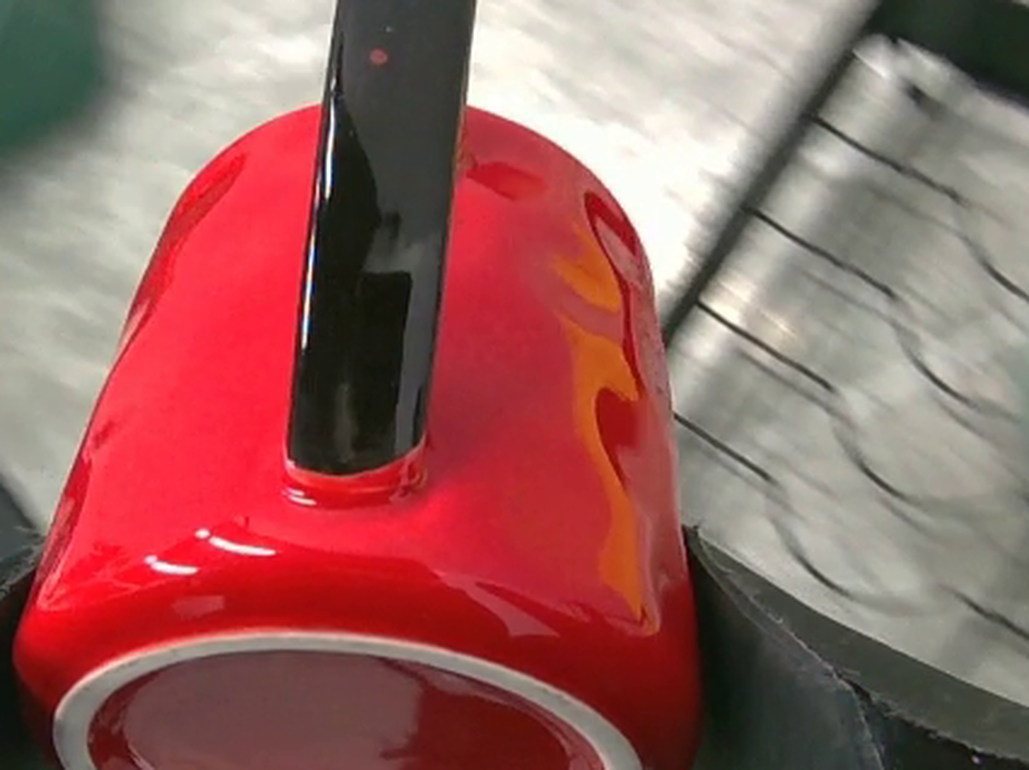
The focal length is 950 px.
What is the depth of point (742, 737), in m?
0.104
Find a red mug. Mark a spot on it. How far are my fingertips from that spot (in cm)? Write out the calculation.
Where the fingertips would meet: at (373, 552), depth ≈ 14.9 cm
Red mug: at (358, 626), depth ≈ 8.7 cm
Ahead = object depth − fingertip depth = 8.7 − 14.9 = -6.2 cm
Right of the fingertips ≈ 0.1 cm
Down from the fingertips ≈ -0.1 cm
Straight-line distance = √(ahead² + right² + down²) = √((-6.2)² + 0.1² + (-0.1)²) = 6.2 cm
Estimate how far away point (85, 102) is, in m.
0.490
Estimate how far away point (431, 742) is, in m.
0.111
